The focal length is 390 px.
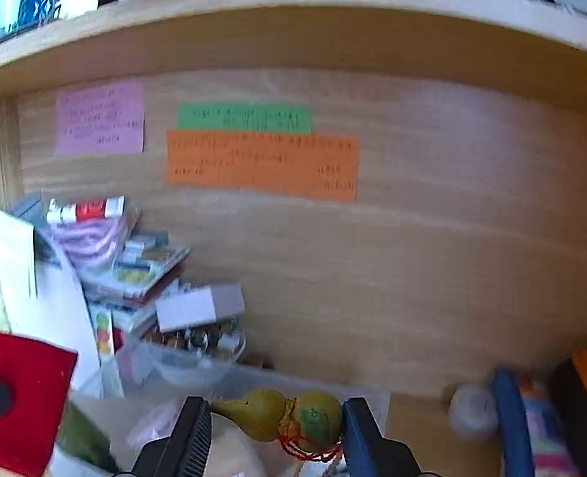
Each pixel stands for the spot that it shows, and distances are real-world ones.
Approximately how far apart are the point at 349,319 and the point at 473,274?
142mm

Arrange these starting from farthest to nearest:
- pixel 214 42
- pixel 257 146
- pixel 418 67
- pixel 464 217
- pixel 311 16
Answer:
pixel 257 146 > pixel 464 217 > pixel 418 67 > pixel 214 42 > pixel 311 16

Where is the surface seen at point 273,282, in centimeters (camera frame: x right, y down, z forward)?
(-2.2, 4.8, 42.8)

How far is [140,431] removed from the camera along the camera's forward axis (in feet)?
0.888

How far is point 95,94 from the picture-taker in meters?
0.413

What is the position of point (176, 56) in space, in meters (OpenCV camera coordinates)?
(-0.091, -0.152, 0.286)

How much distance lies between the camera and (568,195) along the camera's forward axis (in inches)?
12.40

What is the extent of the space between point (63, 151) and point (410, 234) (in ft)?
1.429

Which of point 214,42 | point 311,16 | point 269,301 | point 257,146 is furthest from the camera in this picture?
point 269,301

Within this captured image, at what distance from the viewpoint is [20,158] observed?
0.468 metres

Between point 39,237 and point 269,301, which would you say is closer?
point 39,237

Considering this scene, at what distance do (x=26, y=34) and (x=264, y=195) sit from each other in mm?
276

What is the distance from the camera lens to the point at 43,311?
364mm

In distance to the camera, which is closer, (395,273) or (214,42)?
(214,42)

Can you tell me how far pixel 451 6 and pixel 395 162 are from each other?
0.781ft

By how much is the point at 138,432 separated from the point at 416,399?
306mm

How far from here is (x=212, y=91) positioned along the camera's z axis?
1.251ft

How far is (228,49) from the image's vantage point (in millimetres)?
264

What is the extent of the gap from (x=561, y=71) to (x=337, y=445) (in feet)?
0.717

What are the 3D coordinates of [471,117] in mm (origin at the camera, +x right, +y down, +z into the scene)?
(163, -118, 326)

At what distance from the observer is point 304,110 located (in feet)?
1.200

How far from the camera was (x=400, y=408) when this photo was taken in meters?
0.395
